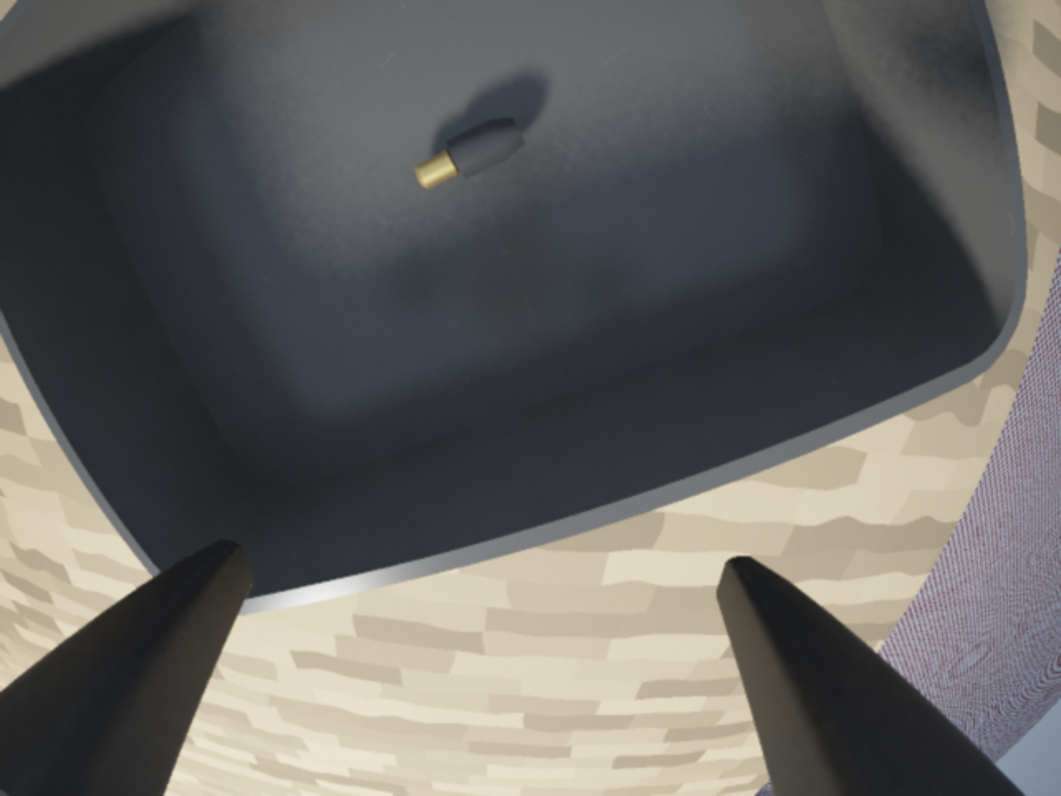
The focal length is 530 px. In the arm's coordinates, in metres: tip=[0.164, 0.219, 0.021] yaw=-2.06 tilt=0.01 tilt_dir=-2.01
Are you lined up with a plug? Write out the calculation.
Plug: pixel (471, 151)
Where the gripper would land: (498, 377)
Offset right in the picture ≈ -0.008 m
Offset up in the picture ≈ 0.085 m
Picture right, in the arm's axes = (cos(yaw), sin(yaw)) = (cos(-2.06), sin(-2.06)) = (-0.470, -0.883)
Picture up, in the arm's axes = (-sin(yaw), cos(yaw)) = (0.883, -0.470)
Move = offset right × picture right + offset up × picture up = -0.008 × (-0.470, -0.883) + 0.085 × (0.883, -0.470) = (0.079, -0.033) m
Goal = tip + move = (0.164, 0.219) + (0.079, -0.033) = (0.243, 0.186) m
Distance to move = √(0.079² + (-0.033)²) = 0.086 m
Lined up (within 0.02 m)? 0.086 ≥ 0.02, so no
